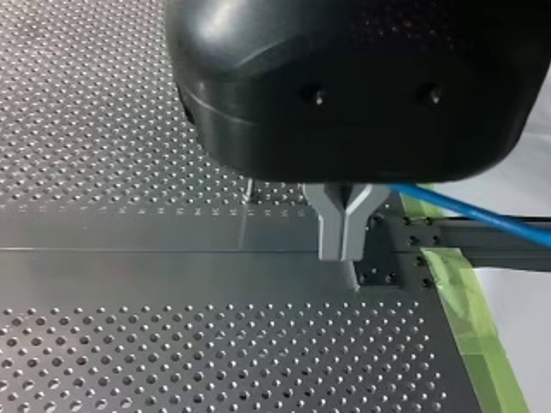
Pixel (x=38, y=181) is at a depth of 23.3 inches.
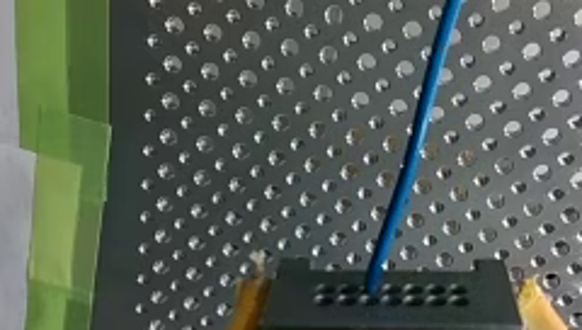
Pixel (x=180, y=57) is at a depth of 15.5 inches.
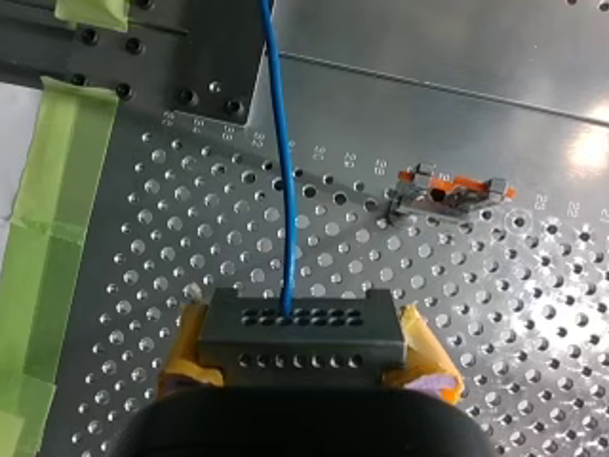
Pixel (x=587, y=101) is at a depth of 14.1 inches.
